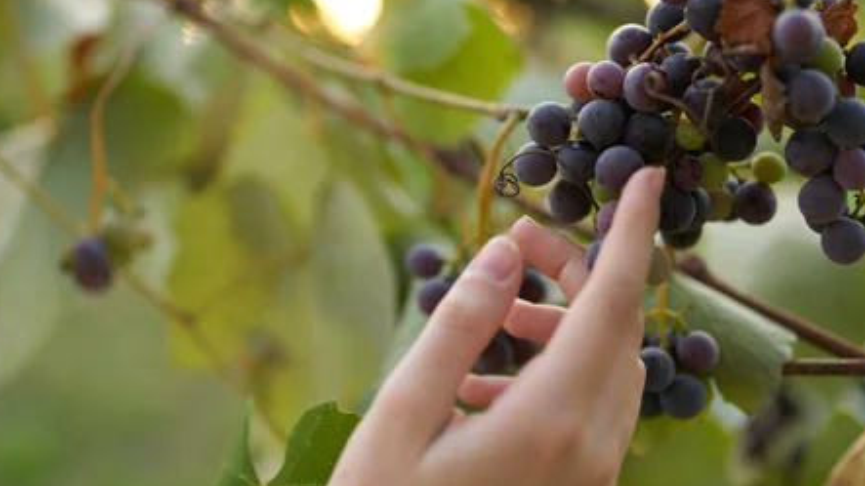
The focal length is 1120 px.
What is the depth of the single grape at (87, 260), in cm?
61.8
